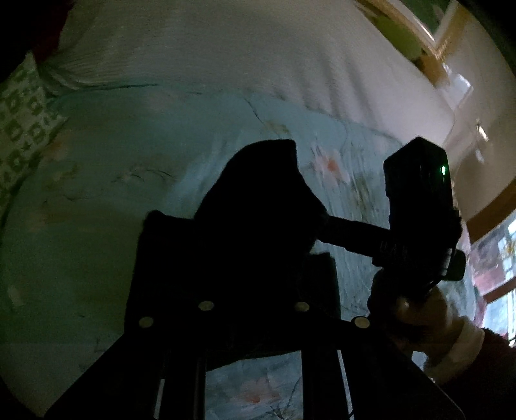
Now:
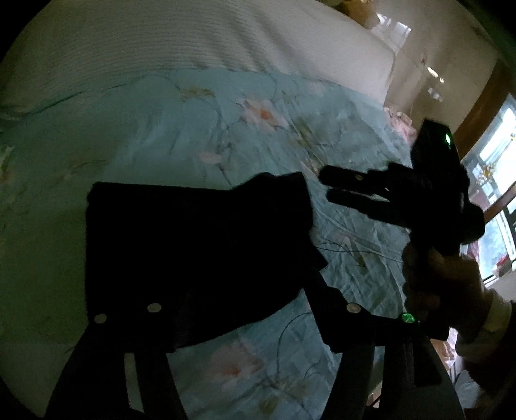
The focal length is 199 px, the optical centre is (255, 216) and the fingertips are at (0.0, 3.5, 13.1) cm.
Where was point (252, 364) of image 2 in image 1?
[271, 397]
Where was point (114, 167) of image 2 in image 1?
[180, 186]
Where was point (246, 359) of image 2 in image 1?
[267, 392]
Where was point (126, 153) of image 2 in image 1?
[195, 174]
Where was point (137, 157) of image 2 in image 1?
[205, 182]
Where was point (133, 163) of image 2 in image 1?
[201, 188]
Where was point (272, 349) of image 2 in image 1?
[290, 388]
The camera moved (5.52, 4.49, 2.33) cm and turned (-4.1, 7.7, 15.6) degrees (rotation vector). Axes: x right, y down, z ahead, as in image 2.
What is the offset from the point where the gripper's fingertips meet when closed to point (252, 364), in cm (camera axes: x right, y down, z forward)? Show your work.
Same point in image 1: (271, 397)
Lens distortion: too large to triangulate
Estimated depth ≈ 16.2 cm
Right of the camera ≈ -0.3 cm
Down from the camera ≈ 15.1 cm
Offset = (right, down, depth) - fingertips = (-0.3, 15.1, 16.2) - (0.0, 3.5, 13.1) = (-0.3, 11.6, 3.1) cm
Would the fingertips close on that exact spot? no
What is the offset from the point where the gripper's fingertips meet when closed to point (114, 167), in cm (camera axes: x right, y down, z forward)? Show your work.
Same point in image 1: (180, 186)
Lens distortion: too large to triangulate
Estimated depth ≈ 23.6 cm
Right of the camera ≈ -20.9 cm
Down from the camera ≈ -7.3 cm
Offset = (right, down, depth) - fingertips = (-20.9, -7.3, 23.6) - (0.0, 3.5, 13.1) = (-20.9, -10.8, 10.5) cm
Would the fingertips close on that exact spot? no
